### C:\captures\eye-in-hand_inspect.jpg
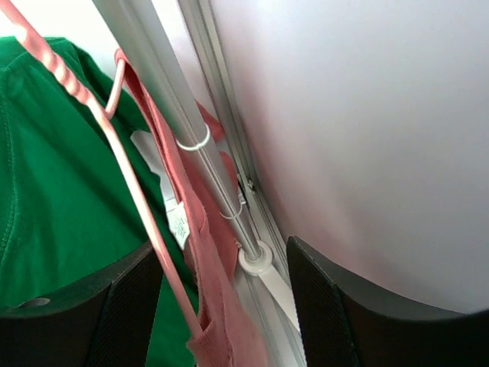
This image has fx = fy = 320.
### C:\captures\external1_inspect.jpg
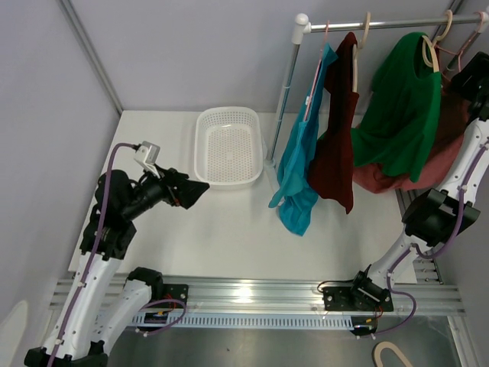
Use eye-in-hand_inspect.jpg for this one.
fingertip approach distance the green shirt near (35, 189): 36 millimeters
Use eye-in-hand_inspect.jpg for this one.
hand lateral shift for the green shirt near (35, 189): left by 107 millimeters
